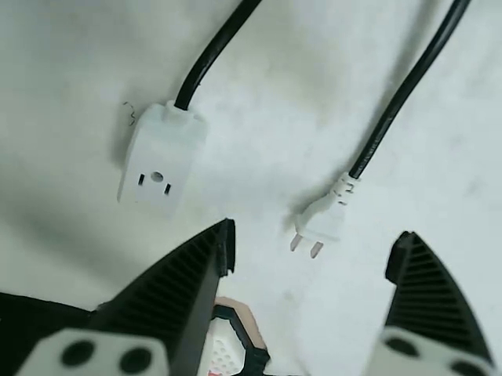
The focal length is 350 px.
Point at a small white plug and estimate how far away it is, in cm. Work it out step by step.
Location: (318, 225)
Opposite edges: (313, 202), (339, 231)
Apparent size = sqrt((339 - 313)^2 + (231 - 202)^2) = 39 px
Physical size ≈ 1.9 cm
Distance from the camera = focal length * physical size / apparent size = 350 * 1.9 / 39 = 17.1 cm
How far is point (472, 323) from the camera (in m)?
0.087
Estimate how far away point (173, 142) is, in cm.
14.1
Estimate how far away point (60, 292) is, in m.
0.257
